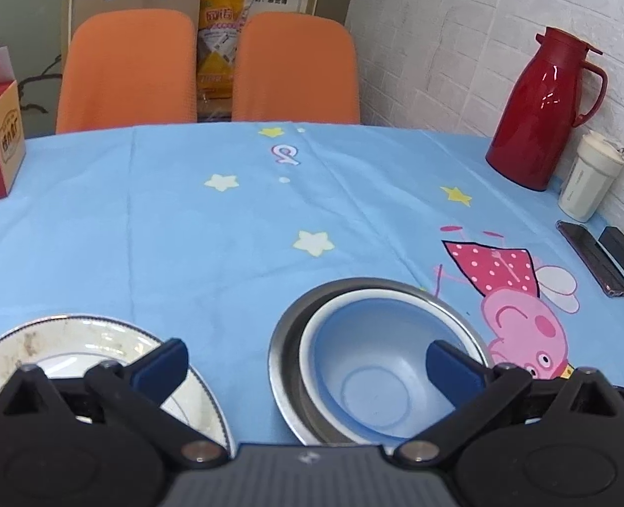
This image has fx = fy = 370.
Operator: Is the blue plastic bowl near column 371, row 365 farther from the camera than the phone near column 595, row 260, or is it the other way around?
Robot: The phone.
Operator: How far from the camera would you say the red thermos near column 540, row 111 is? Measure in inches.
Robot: 20.0 in.
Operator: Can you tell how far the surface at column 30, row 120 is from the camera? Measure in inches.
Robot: 44.0 in.
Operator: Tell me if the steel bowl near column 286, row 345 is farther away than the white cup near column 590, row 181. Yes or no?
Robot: No.
